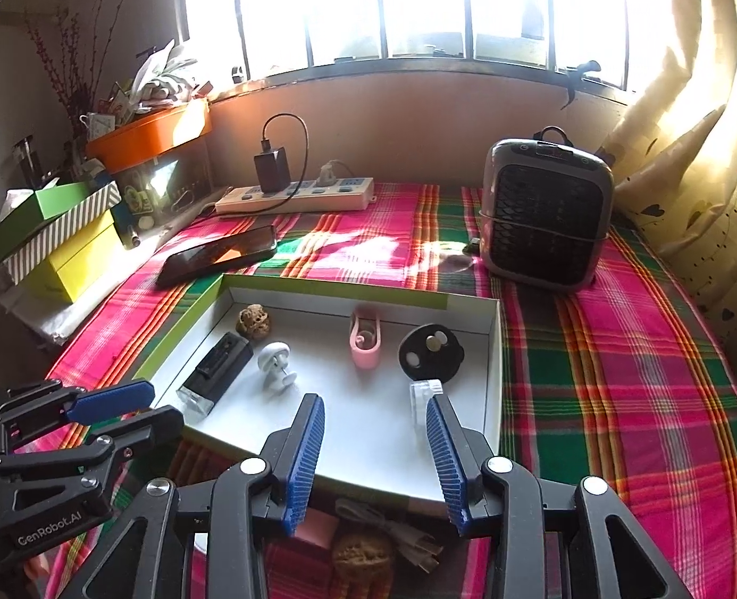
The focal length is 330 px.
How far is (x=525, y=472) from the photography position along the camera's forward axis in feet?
0.227

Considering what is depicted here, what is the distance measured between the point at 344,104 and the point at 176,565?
2.001 ft

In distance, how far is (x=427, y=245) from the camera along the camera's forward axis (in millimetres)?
357

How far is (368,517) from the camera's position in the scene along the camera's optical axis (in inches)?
5.47

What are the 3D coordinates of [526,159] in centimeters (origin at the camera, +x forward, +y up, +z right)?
(22.5, 11.5, 12.5)

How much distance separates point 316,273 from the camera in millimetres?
328

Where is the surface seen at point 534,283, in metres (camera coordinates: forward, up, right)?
(0.278, 0.017, 0.154)

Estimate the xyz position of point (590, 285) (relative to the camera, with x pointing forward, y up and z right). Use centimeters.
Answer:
(28.3, 1.8, 22.9)

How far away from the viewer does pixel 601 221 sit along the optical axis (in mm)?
215

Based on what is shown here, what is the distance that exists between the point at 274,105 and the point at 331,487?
2.055 ft

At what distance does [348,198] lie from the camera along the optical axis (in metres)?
0.439

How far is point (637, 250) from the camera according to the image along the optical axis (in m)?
0.341

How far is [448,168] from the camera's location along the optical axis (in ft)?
1.710

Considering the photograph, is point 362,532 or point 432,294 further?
point 432,294

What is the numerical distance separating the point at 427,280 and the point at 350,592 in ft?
0.856

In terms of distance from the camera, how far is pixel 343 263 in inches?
13.30

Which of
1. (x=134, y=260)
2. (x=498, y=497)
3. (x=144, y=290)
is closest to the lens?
(x=498, y=497)

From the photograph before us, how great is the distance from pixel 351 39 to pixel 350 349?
536mm

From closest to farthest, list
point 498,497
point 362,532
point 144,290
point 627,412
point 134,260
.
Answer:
point 498,497, point 362,532, point 627,412, point 144,290, point 134,260

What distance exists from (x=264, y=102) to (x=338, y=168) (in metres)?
0.232

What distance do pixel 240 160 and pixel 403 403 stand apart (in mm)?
622

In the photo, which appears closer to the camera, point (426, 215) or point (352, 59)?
point (426, 215)
